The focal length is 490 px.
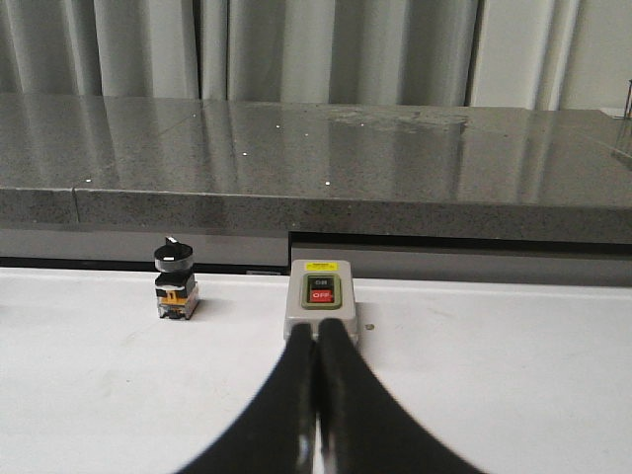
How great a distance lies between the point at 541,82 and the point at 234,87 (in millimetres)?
670

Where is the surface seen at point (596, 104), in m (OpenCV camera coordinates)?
(0.626, -0.268, 1.083)

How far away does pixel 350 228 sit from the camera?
51.3 cm

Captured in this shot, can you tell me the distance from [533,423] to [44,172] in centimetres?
55.0

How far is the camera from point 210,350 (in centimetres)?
42.2

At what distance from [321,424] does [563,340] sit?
43.0cm

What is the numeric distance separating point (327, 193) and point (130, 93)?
779mm

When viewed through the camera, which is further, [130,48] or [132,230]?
[130,48]

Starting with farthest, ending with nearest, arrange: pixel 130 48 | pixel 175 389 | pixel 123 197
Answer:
pixel 130 48
pixel 123 197
pixel 175 389

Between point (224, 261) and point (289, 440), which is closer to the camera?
point (289, 440)

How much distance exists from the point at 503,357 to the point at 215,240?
1.021 ft

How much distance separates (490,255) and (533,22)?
72.1cm

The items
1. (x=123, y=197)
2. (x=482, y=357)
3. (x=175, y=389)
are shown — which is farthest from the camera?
(x=123, y=197)

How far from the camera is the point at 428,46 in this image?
1082 millimetres

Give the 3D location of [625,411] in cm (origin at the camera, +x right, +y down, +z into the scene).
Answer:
(23.4, 13.9, 36.7)

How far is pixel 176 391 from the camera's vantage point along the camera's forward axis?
0.375 metres

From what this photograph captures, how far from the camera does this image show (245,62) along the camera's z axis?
3.500 feet

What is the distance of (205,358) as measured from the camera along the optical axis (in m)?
0.412

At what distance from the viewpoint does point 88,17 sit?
1.056 meters

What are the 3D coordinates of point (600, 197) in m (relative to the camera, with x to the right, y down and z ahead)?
(0.308, -0.031, 0.526)

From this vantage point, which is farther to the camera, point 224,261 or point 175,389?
point 224,261

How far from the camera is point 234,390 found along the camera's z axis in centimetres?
37.8

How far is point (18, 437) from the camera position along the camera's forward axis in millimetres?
330
